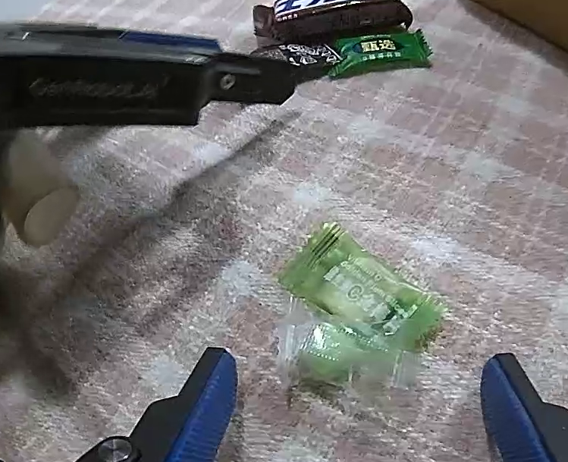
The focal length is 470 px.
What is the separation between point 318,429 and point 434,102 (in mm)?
134

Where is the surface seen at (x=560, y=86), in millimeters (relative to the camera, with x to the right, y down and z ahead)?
(118, -65, 172)

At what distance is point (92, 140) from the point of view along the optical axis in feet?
0.68

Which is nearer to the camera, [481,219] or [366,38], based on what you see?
[481,219]

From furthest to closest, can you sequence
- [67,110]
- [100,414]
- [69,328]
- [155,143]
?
[155,143] > [69,328] > [100,414] > [67,110]

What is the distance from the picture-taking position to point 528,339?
11.7cm

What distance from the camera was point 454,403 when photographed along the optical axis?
0.11 m

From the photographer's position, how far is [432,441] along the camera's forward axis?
0.11 metres

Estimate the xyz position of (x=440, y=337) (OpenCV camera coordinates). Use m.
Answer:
(0.043, 0.030, 0.124)

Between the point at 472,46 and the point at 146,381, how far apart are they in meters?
0.20

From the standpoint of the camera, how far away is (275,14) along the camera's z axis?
21.2 centimetres

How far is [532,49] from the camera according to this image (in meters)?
0.19

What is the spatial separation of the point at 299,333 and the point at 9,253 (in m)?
0.14

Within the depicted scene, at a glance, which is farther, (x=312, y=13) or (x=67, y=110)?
(x=312, y=13)

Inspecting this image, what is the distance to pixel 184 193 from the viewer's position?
176mm

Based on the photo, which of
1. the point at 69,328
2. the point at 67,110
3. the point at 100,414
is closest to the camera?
the point at 67,110

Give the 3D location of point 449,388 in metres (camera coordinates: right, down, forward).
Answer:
(0.044, 0.043, 0.115)

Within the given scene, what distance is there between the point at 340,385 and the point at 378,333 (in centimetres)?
1.8

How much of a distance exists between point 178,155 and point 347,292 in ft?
0.32

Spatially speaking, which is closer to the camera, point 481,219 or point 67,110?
point 67,110

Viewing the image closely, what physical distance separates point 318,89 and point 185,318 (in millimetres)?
113

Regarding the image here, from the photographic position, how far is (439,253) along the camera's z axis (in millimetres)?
140

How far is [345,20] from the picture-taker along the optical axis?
0.21 metres
